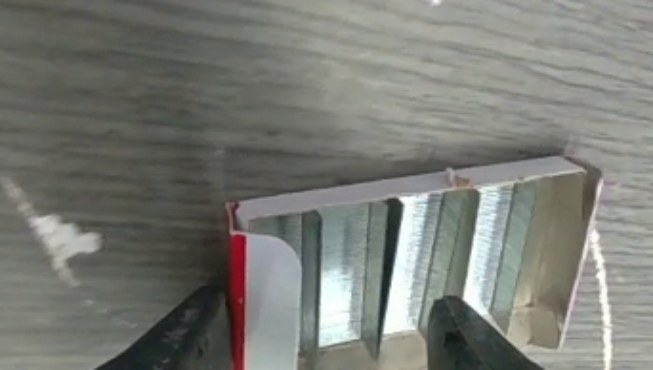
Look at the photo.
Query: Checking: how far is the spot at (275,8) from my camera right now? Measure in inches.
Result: 5.0 inches.
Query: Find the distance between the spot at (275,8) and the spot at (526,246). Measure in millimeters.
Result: It's about 75 millimeters.
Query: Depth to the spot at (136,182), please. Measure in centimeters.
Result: Maybe 13.3 centimeters.
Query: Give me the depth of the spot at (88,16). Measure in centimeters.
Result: I'd say 11.7 centimeters.
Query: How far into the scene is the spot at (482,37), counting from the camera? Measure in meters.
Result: Somewhere near 0.142 meters.
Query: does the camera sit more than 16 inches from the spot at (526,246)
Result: No.
